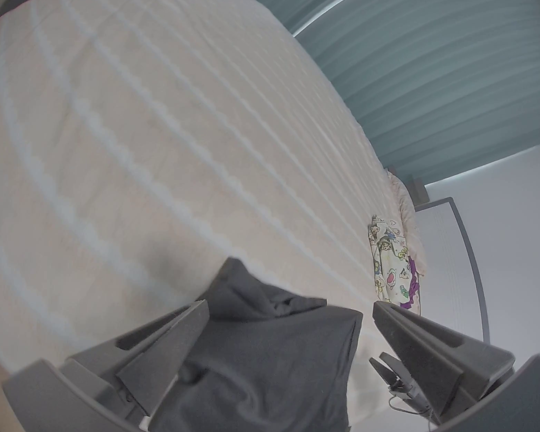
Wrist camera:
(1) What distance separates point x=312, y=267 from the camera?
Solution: About 11.8 inches
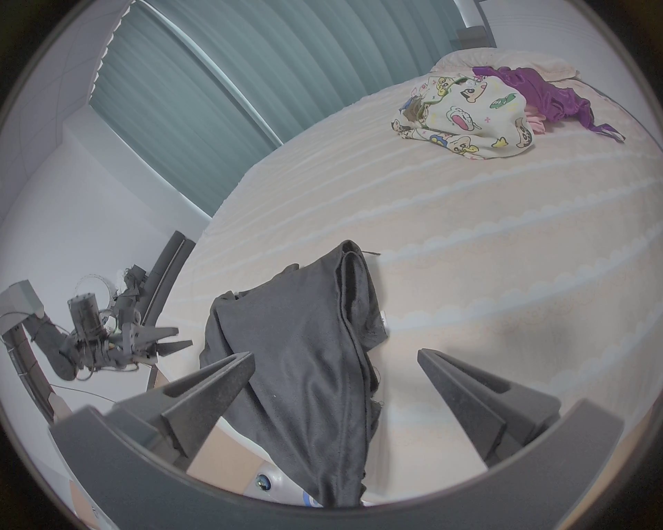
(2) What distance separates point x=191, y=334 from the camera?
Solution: About 14.3 inches
